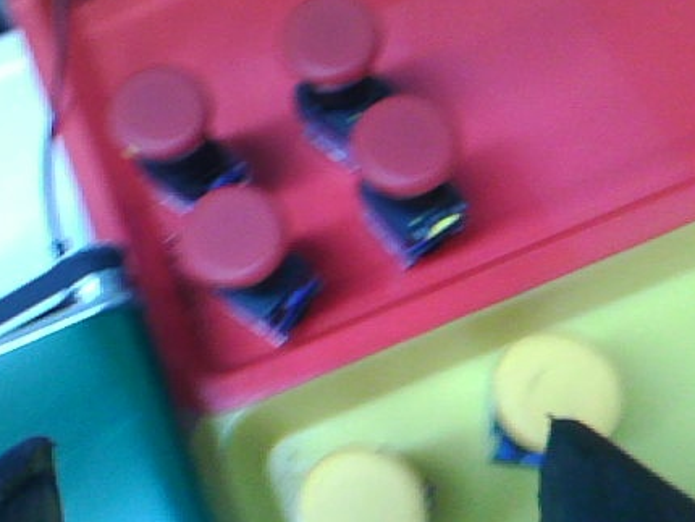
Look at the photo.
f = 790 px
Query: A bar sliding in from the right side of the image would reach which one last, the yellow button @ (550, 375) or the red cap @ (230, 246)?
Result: The red cap.
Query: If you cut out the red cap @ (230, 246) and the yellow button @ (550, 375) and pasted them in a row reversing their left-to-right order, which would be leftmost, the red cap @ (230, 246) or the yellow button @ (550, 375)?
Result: The yellow button.
